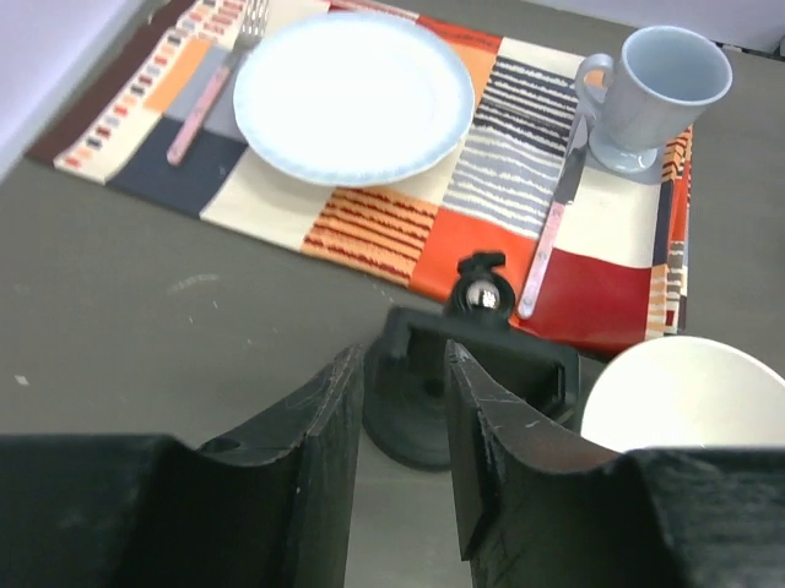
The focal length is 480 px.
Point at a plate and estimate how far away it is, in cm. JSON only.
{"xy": [352, 98], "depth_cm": 44.8}
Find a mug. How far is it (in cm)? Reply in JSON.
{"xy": [671, 72], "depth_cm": 39.4}
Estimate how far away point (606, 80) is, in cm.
39.7
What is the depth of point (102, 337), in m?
0.360
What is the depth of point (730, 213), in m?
0.435
